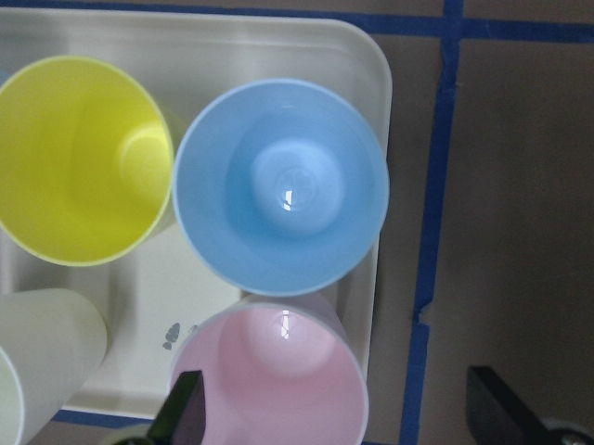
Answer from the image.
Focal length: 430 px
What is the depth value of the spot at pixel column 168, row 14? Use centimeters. 22.6cm.
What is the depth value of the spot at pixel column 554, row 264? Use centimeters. 23.2cm.
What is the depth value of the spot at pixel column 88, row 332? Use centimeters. 23.2cm.
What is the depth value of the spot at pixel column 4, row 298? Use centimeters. 20.9cm.
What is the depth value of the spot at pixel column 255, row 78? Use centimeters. 23.0cm.
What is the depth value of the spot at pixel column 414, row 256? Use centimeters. 23.8cm.
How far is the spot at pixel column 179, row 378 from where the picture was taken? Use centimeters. 13.7cm.
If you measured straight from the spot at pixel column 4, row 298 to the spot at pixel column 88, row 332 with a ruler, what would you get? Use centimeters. 4.4cm.
